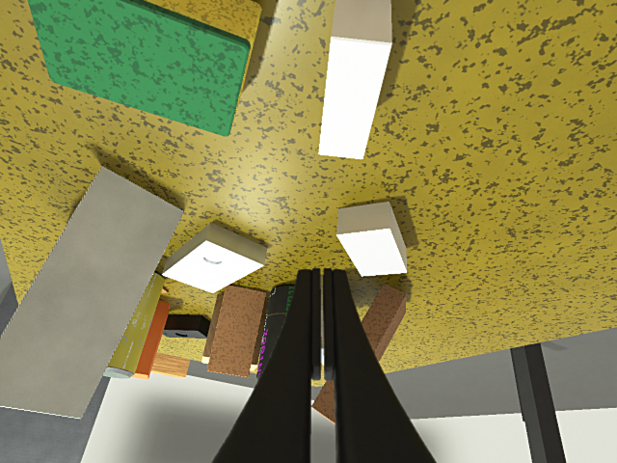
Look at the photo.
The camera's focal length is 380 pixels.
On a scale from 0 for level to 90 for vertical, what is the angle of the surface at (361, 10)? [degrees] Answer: about 90 deg
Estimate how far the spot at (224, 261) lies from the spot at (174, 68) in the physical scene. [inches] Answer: about 10.0 in
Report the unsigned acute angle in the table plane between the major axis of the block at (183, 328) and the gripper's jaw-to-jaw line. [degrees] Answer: about 13 deg
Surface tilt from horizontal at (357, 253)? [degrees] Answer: about 0 deg
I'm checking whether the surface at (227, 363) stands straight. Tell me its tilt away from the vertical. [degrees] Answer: about 26 deg
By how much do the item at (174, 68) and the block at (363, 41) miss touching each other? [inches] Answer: about 1.5 in
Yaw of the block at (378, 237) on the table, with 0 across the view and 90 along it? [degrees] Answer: about 68 deg
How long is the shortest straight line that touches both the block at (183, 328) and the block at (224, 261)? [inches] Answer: about 6.8 in
